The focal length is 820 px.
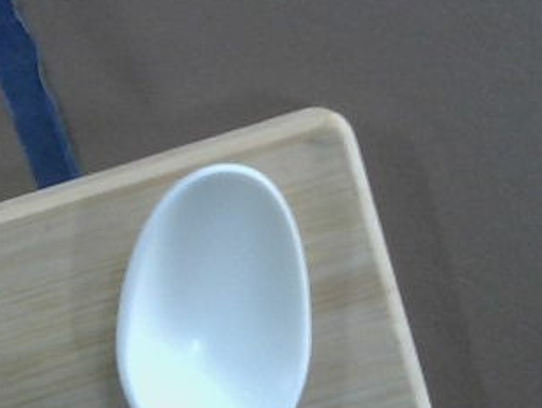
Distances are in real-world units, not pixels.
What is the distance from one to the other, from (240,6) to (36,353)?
7.6 cm

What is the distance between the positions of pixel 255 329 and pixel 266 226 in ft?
0.058

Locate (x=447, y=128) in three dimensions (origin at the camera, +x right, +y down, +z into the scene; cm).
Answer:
(3.4, -1.5, 16.5)

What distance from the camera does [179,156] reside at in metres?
0.148

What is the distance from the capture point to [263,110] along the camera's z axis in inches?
6.32

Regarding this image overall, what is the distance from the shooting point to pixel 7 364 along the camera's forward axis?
148 mm

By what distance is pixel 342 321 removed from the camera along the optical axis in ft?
0.504

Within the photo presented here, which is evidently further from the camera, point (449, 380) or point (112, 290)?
point (449, 380)

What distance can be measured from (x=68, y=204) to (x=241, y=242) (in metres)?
0.032

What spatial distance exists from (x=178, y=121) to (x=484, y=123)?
59mm

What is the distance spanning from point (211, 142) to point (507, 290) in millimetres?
67

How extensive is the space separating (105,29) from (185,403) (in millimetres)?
71

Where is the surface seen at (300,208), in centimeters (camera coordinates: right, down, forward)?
(0.5, 0.1, 15.0)

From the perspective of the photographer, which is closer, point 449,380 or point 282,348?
point 282,348

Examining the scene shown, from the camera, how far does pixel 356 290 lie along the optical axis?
0.502 ft

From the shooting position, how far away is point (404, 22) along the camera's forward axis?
0.161 meters

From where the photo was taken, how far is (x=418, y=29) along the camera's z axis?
0.530 ft

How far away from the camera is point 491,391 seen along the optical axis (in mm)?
175

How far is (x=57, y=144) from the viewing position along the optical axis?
157 millimetres

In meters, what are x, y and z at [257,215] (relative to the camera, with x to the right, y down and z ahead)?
(-0.002, 0.002, 0.145)
